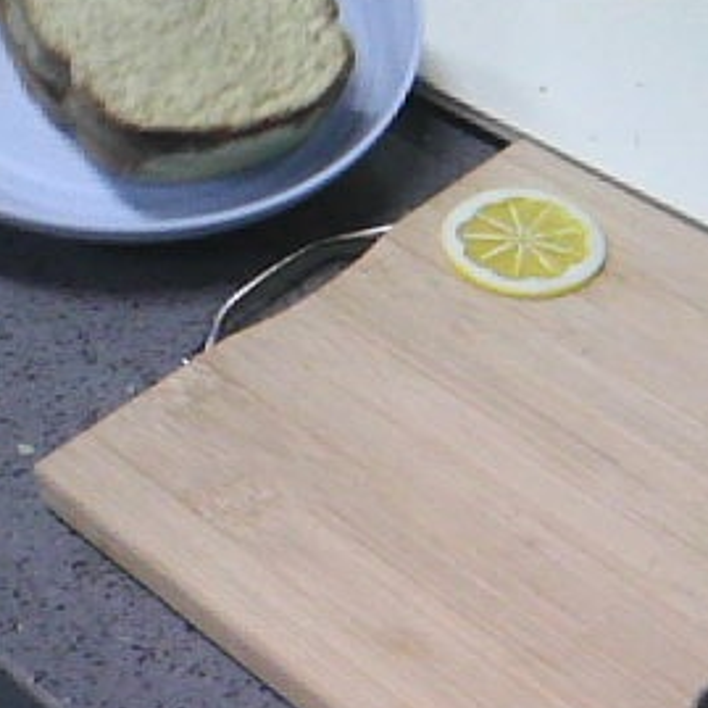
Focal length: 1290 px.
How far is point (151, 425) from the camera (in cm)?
39.0
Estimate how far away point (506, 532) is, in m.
0.37
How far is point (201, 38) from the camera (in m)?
0.47
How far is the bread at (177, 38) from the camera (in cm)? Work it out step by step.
True span ≈ 12.4 cm
Edges: (6, 38), (348, 38)
Span in pixels = 348 − 6 = 342 px
Depth = focal length × true span / span in pixels = 1290 × 12.4 / 342 = 46.8 cm
